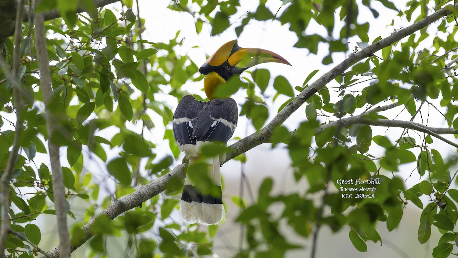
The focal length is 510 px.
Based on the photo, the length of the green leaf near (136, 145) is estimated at 0.11 m.
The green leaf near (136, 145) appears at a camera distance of 1.83 m.
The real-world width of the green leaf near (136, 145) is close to 0.07 m.
